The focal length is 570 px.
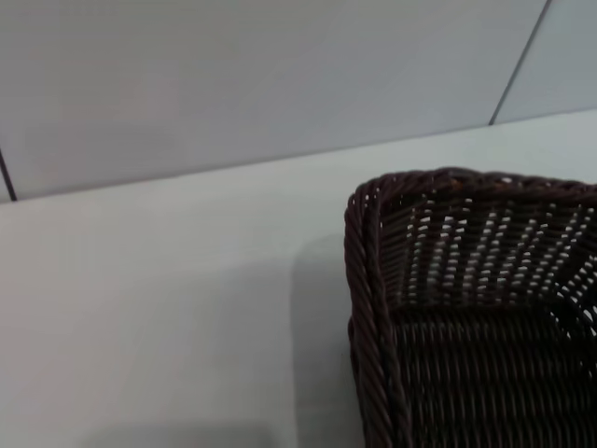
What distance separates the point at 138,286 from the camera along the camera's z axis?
1.459 ft

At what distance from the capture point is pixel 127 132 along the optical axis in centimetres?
46.6

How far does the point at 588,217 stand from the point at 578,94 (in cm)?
23.4

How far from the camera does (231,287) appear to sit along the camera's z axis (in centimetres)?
45.2

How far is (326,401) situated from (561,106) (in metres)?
0.392

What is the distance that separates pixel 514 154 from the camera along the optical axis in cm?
56.7

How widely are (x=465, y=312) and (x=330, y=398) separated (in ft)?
0.412

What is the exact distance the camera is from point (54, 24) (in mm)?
374

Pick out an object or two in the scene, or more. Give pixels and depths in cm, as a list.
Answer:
- basket (466, 308): 44.1 cm

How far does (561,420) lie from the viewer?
1.272 ft

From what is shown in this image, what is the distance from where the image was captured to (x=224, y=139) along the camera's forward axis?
50.6 centimetres

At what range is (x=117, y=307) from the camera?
43.0cm

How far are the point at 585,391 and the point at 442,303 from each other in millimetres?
113

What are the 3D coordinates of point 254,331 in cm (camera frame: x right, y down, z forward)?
(-2.9, 7.9, 42.7)

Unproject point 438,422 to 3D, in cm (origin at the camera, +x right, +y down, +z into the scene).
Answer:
(9.7, 13.0, 37.9)

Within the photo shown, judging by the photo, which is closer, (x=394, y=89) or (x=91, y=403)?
(x=91, y=403)

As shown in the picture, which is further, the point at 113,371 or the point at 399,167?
the point at 399,167
